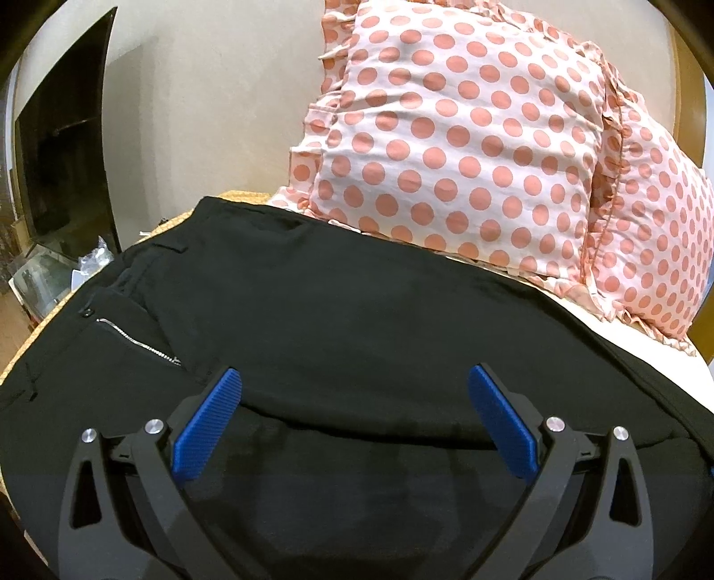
How far does the camera sit from the spot at pixel (446, 151), in centimetres? Answer in a sentence.
Answer: It's about 28.7 centimeters away.
What is the Euclidean distance between the spot at pixel (446, 151) and the spot at pixel (537, 425), in centimetres? Answer in a sentence.
Answer: It comes to 31.0 centimeters.
Give me the range from the camera to the spot at pixel (537, 425). In centimetres, please. Tell me briefly.
Answer: Roughly 6.3 centimeters.
Which is at a greater distance from the camera, the spot at pixel (217, 80) or the spot at pixel (286, 266)? Answer in a sentence.
Answer: The spot at pixel (217, 80) is deeper.
